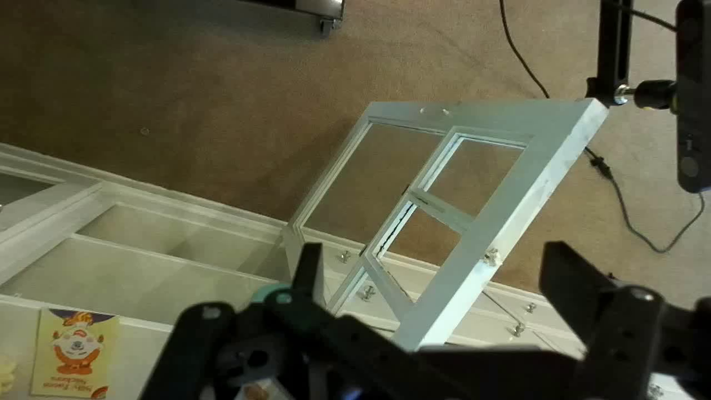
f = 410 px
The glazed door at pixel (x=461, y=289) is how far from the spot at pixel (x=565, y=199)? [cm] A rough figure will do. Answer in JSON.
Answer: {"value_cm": 142}
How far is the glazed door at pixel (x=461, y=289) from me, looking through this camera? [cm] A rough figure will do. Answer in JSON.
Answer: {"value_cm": 43}
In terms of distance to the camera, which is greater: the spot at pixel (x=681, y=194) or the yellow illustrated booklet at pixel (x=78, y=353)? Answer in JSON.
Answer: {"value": "spot at pixel (x=681, y=194)"}
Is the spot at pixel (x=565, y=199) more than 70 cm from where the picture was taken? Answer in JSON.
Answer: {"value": true}
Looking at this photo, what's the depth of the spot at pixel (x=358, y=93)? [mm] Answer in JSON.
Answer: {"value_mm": 1303}
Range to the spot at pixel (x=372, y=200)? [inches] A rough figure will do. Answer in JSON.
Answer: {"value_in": 47}
